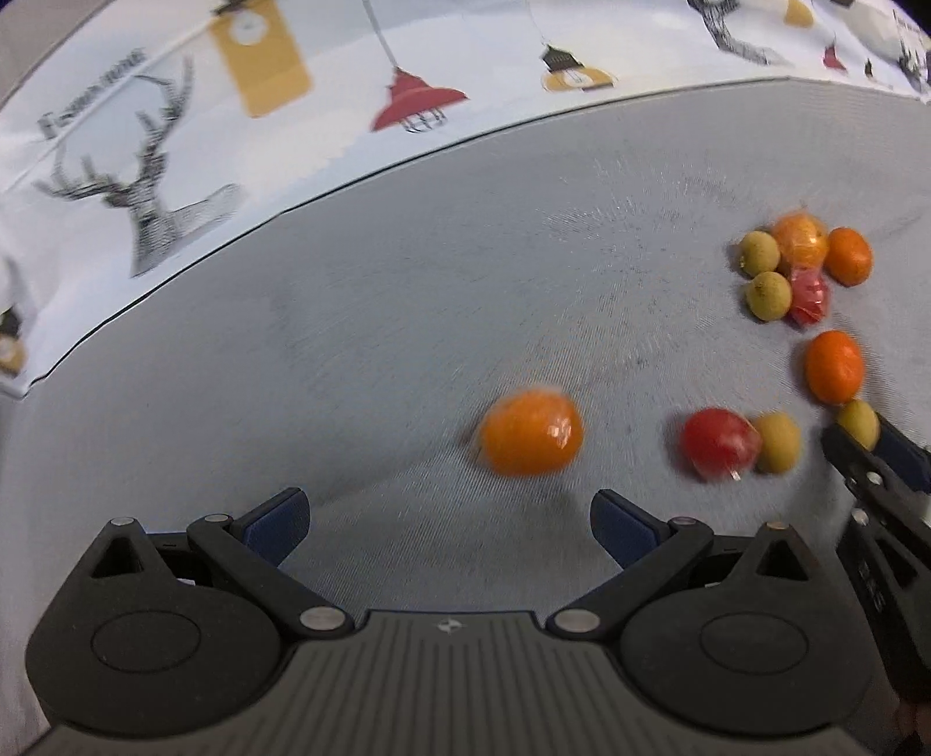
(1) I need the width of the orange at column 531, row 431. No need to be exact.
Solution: 4 centimetres wide.
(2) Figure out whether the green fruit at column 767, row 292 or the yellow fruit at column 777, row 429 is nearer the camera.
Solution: That's the yellow fruit.
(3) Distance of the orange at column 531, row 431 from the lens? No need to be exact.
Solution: 16 centimetres or so.
